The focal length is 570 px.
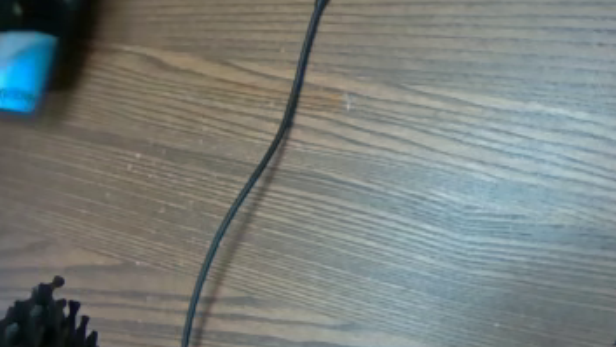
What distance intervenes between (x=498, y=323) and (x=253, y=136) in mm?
209

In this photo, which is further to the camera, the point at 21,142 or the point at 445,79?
the point at 21,142

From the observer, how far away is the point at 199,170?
0.431 m

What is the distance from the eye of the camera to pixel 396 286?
1.221 ft

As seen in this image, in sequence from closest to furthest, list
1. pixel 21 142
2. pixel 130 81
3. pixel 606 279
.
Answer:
pixel 606 279
pixel 130 81
pixel 21 142

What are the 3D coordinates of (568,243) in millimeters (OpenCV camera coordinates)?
(160, 43, 338)

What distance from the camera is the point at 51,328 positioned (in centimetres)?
9.1

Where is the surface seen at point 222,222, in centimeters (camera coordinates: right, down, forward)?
(-6.0, 3.4, 42.0)

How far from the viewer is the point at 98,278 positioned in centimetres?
45.1

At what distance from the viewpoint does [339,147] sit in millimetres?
395

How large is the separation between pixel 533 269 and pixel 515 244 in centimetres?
1.8

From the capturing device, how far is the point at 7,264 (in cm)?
48.2

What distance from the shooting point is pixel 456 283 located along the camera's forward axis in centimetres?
35.9

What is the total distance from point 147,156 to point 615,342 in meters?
0.346

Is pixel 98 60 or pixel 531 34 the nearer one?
pixel 531 34

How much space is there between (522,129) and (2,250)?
41.4 centimetres

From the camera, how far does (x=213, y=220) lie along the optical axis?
1.387 ft

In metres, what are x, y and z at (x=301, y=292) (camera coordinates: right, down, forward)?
(-0.003, 0.080, 0.394)

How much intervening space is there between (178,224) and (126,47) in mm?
151

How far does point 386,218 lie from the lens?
379mm

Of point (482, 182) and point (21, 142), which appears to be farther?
point (21, 142)

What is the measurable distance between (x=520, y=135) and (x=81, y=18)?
368 millimetres

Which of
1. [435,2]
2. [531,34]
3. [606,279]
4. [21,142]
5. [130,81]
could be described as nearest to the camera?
[606,279]
